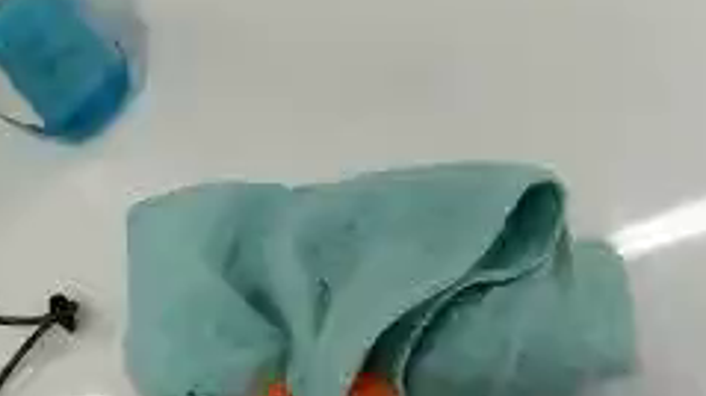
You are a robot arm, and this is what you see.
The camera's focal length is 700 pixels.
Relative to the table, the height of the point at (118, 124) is 0.0in.
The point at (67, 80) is 1.4in above the table.
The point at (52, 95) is 1.3in above the table.
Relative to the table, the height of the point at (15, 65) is 2.2in.
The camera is 10.4in above the table.
